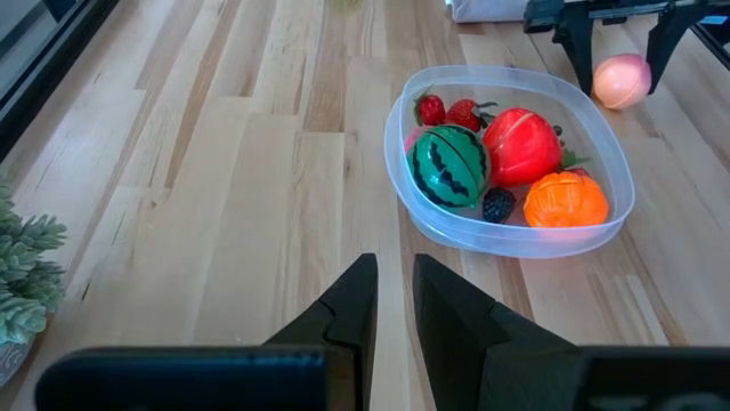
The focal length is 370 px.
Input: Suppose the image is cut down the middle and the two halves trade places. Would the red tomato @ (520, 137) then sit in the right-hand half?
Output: no
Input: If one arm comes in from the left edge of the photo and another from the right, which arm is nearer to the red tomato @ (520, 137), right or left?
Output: right
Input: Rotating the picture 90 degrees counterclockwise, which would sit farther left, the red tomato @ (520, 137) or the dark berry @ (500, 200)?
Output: the red tomato
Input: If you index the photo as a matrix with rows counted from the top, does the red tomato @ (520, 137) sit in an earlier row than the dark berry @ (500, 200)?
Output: yes
